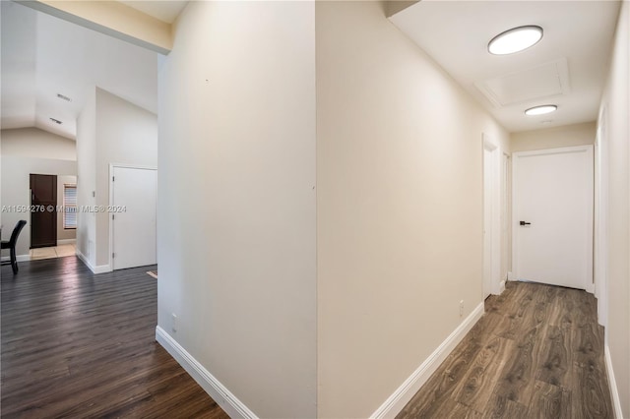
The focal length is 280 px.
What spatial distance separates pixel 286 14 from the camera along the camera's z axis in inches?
52.0

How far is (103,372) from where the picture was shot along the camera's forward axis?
85.1 inches

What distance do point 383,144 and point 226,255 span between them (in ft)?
3.80

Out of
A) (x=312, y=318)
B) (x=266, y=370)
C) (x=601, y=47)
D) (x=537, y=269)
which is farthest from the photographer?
(x=537, y=269)

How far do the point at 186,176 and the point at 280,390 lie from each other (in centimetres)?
160

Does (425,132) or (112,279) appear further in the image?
(112,279)

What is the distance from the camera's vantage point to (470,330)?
9.14 ft

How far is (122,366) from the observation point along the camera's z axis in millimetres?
2238

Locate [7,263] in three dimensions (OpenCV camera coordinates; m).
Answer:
(-6.49, 1.13, 5.91)

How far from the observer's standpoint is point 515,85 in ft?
8.73

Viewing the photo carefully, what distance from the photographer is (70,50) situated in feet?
12.5

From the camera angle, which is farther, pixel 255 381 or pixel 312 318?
pixel 255 381

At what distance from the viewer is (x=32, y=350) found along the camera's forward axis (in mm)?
2479

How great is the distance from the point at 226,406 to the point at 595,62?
3.71 m

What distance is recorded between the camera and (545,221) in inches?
169

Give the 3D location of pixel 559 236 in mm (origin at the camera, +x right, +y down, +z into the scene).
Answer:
(3654, 404, 4180)

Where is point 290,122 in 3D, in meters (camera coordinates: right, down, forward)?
(-0.11, -0.41, 1.30)

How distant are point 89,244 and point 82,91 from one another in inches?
117

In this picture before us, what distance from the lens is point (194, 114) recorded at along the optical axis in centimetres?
204

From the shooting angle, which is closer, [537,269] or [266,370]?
[266,370]

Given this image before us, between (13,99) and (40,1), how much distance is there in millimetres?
5744

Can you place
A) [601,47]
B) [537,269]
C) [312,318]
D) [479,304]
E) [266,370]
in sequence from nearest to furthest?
[312,318] < [266,370] < [601,47] < [479,304] < [537,269]

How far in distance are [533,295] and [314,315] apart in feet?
13.3
